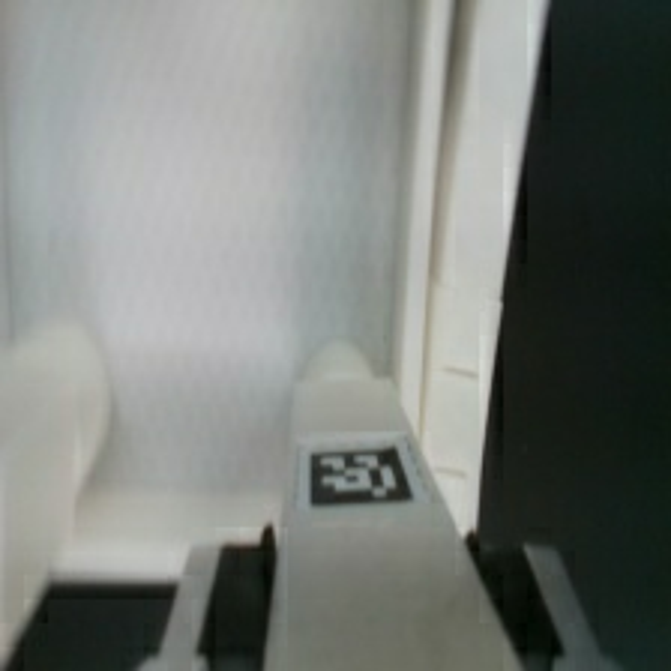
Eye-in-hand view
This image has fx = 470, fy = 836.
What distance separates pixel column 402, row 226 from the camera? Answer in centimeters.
about 16.6 cm
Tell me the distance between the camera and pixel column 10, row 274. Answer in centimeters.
about 17.0 cm
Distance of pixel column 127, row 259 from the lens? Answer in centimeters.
about 17.3 cm
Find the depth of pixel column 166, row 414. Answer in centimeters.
about 18.1 cm
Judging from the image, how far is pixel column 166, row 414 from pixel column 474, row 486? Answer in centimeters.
about 11.5 cm
